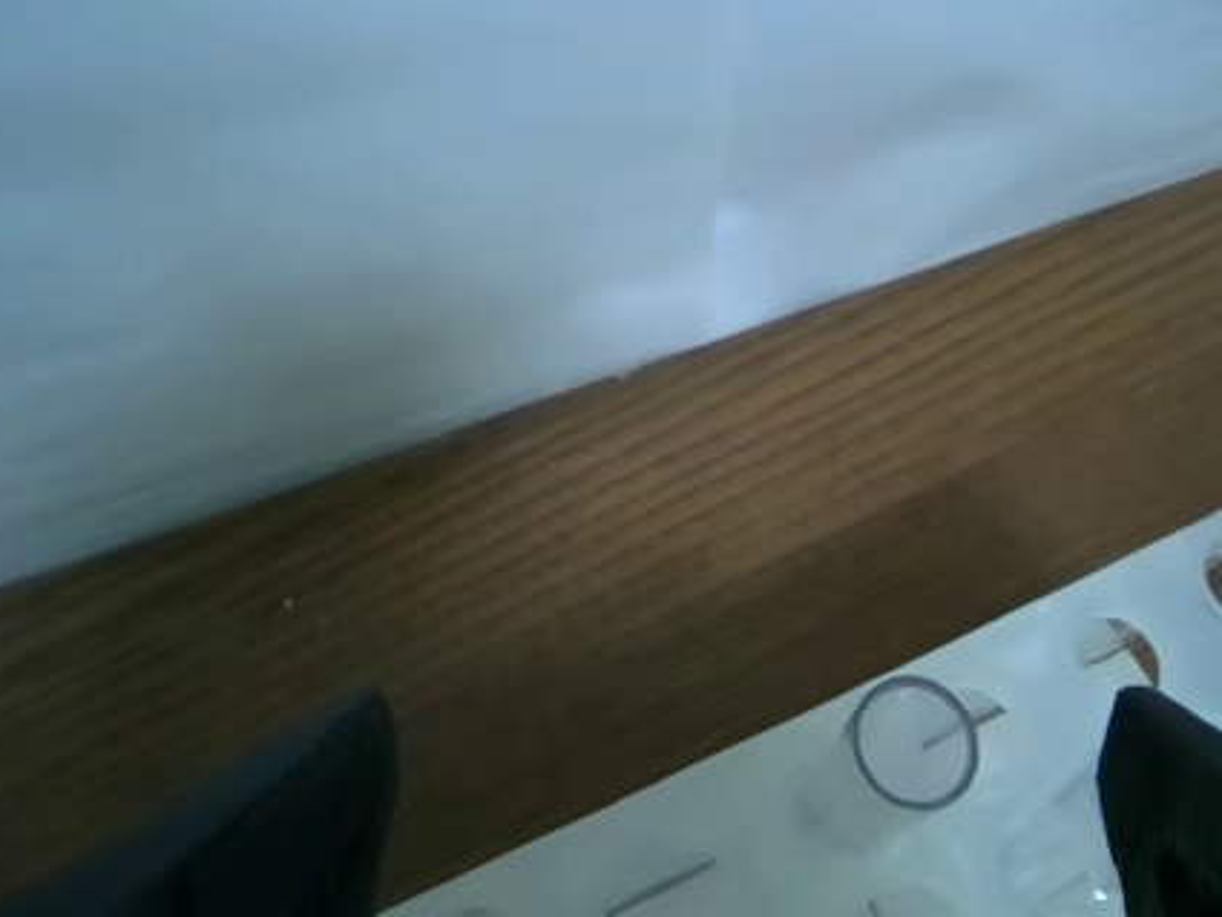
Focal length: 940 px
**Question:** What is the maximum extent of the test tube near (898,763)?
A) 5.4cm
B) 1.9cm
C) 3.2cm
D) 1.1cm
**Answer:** C

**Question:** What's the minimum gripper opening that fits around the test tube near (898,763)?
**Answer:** 2.1cm

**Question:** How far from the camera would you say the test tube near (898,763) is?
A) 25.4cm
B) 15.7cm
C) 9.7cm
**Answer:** B

